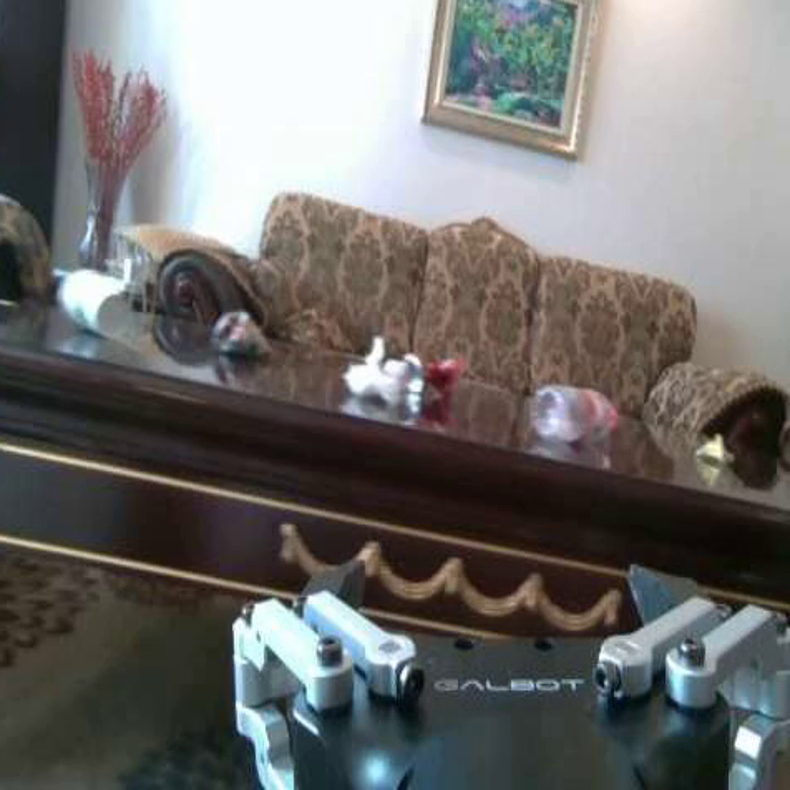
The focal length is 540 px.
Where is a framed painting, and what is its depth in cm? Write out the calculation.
Position in the image: (512, 52)
Edges: (431, 57), (588, 76)
Apparent span = sqrt((588 - 431)^2 + (76 - 57)^2) = 158 px
Physical span ≈ 78.9 cm
Distance = focal length * physical span / apparent span = 540 * 78.9 / 158 = 269.7 cm
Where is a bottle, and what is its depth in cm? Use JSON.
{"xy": [570, 415], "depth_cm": 78.5}
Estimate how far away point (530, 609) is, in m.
0.728
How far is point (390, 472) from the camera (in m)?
0.689
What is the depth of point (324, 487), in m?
0.703
